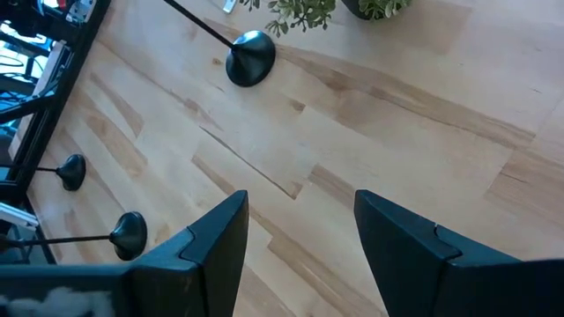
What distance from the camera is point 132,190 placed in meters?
0.430

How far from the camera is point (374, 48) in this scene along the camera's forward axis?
270mm

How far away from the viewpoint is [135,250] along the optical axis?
0.391 m

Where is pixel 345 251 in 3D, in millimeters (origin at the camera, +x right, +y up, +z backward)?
(57, -83, -254)

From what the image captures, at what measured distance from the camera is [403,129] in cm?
24.5

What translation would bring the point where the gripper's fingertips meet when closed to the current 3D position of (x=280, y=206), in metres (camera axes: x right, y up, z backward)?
(-0.010, -0.032, -0.186)

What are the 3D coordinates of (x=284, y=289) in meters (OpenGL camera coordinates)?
(0.004, -0.128, -0.278)

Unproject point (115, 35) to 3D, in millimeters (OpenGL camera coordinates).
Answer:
(-309, 229, -534)

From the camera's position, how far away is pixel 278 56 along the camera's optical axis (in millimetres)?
328

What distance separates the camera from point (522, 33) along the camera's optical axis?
0.212 metres

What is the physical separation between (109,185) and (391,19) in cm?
46.4

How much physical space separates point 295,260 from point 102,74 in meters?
0.505

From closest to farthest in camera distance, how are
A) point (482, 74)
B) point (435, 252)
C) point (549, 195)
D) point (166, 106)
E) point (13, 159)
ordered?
point (435, 252), point (549, 195), point (482, 74), point (166, 106), point (13, 159)

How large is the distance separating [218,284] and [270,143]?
0.251 metres

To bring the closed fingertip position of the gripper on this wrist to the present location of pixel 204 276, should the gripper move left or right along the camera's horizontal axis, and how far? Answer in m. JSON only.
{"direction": "left", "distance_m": 0.026}

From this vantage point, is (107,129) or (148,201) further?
(107,129)

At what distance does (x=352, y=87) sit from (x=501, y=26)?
12.1 centimetres

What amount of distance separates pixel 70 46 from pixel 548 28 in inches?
28.46

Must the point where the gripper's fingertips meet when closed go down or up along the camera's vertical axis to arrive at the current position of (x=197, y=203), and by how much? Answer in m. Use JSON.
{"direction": "down", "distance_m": 0.039}

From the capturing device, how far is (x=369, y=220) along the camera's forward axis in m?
0.093

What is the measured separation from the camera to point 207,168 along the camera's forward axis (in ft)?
1.171

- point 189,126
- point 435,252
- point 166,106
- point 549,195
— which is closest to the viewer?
point 435,252

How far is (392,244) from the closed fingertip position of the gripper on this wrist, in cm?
3.7

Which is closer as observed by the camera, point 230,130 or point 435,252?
point 435,252

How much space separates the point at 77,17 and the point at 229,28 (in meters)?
0.395

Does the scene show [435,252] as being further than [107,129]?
No

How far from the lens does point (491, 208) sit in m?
0.205
